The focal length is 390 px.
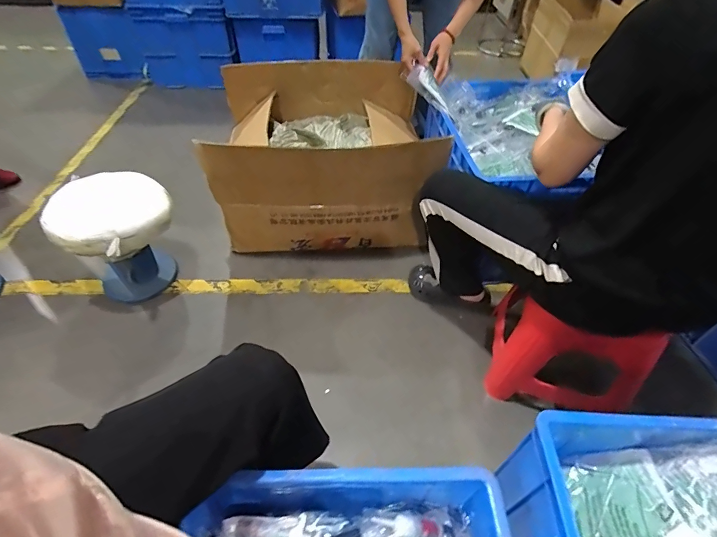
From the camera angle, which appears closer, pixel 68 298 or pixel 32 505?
pixel 32 505

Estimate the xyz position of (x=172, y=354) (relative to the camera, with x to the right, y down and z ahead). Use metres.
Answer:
(-0.459, 0.212, 0.958)

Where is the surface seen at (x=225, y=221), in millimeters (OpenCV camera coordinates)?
(-424, -150, 1237)

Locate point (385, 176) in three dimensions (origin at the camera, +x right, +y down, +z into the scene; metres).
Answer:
(0.076, -0.255, 1.078)

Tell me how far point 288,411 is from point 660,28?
0.708 meters

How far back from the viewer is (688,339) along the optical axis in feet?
3.457

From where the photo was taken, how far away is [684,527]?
57.0cm

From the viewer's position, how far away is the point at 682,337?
1050 mm

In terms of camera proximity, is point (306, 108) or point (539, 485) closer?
point (539, 485)

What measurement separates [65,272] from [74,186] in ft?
1.597

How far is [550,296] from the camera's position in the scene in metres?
0.799

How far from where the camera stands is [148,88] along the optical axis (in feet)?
7.512

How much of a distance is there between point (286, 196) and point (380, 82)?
0.631 metres

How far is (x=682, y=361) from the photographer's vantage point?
1.051m

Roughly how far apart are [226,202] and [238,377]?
781 mm

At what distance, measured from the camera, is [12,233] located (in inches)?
54.04

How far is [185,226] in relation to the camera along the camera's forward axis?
4.216 feet

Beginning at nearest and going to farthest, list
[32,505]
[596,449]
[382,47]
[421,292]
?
[32,505] → [596,449] → [421,292] → [382,47]

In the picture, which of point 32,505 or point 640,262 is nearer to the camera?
point 32,505

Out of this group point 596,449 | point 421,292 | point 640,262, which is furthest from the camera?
point 421,292

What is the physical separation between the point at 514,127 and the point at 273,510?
113.6cm

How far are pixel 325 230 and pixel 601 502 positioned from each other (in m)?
0.909

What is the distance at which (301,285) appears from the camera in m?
1.214
